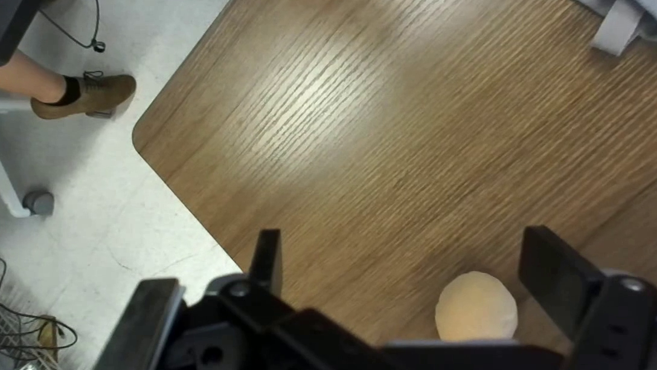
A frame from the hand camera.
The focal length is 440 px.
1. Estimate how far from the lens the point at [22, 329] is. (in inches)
about 52.4 inches
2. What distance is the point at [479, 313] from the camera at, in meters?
about 0.288 meters
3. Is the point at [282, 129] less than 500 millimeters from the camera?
yes
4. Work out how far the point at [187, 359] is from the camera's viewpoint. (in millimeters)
about 109 millimeters
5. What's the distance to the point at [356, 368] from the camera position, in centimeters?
about 7.9 centimeters
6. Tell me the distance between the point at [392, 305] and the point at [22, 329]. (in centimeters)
about 143.9 centimeters
